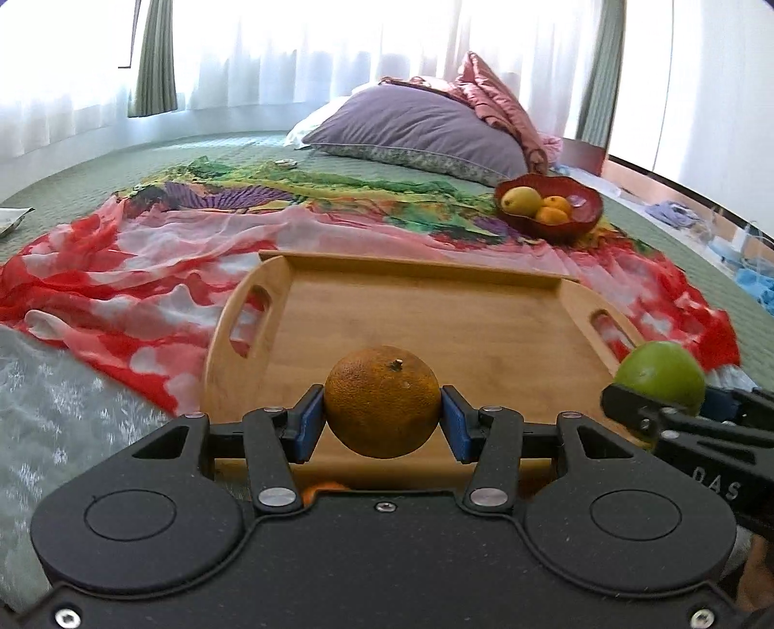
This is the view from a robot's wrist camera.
Operator: Planning a pinch grasp: is the large orange located at (x=382, y=396) narrower than the 3 inches finger gap? Answer yes or no.
Robot: Yes.
